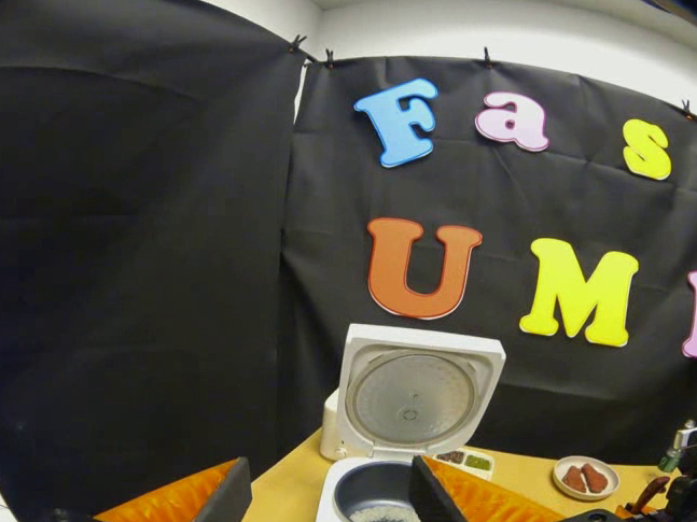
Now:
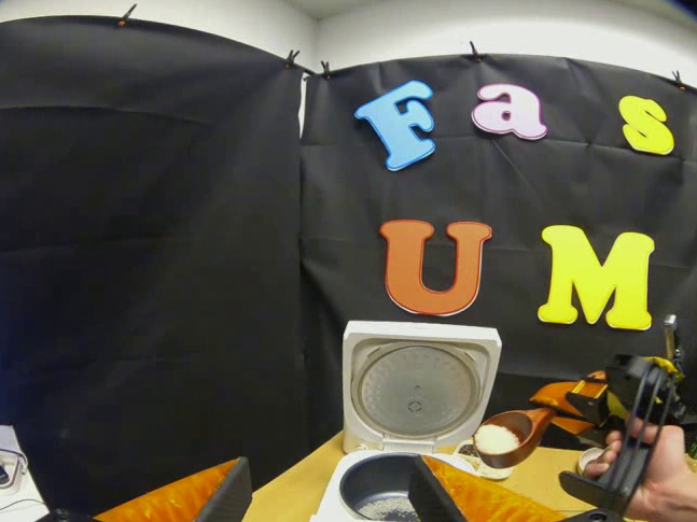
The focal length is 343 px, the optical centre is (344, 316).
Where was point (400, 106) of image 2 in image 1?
[402, 102]
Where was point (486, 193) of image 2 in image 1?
[480, 199]
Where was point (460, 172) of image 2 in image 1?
[456, 176]
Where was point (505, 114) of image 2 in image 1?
[509, 123]
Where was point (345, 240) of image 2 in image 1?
[330, 234]
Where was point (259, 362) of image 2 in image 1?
[229, 356]
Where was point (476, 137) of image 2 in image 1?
[476, 142]
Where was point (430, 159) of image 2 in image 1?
[426, 160]
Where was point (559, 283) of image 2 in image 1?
[543, 295]
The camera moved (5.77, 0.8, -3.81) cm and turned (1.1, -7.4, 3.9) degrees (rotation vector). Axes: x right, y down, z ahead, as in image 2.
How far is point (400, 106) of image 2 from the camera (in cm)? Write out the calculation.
In image 1: (402, 102)
Lens distortion: too large to triangulate
Depth ≈ 84.3 cm
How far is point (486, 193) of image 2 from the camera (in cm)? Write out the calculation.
In image 1: (480, 199)
Lens distortion: too large to triangulate
Depth ≈ 78.1 cm
